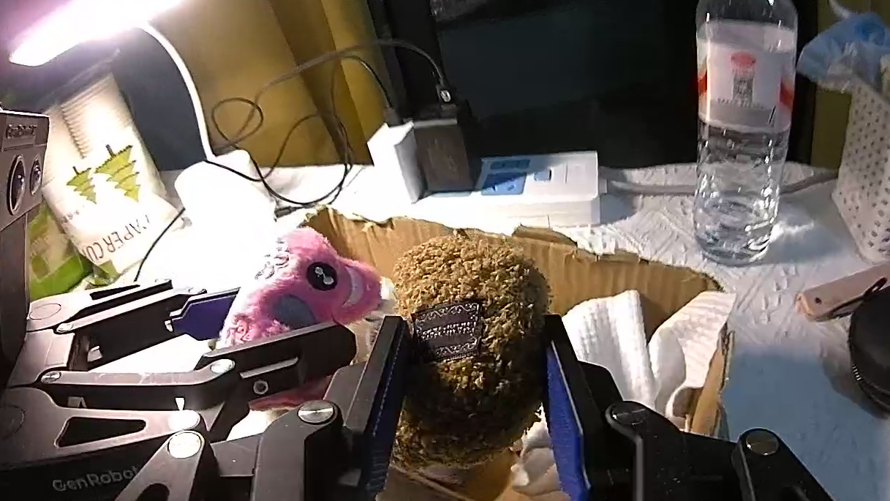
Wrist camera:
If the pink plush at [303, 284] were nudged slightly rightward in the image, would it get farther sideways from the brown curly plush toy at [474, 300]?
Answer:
no
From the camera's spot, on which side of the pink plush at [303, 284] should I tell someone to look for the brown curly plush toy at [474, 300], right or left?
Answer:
right
